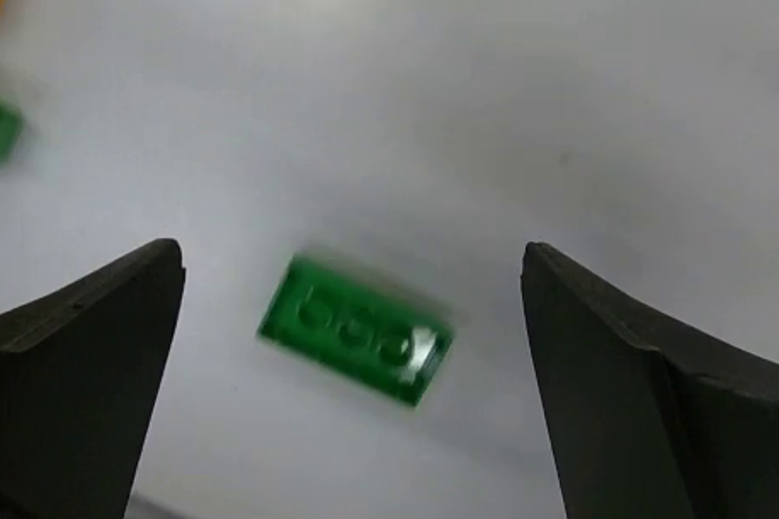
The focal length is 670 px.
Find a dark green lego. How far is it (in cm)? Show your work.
Location: (366, 336)
Endpoints: (277, 292), (436, 368)
Size in pixels = √((436 − 277)² + (368 − 292)²) = 176 px
True size ≈ 6.3 cm
Distance = focal length × true size ÷ size in pixels = 670 × 6.3 ÷ 176 = 24.0 cm
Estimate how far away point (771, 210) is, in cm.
23.3
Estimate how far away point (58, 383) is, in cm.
9.3
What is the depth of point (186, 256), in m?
0.247
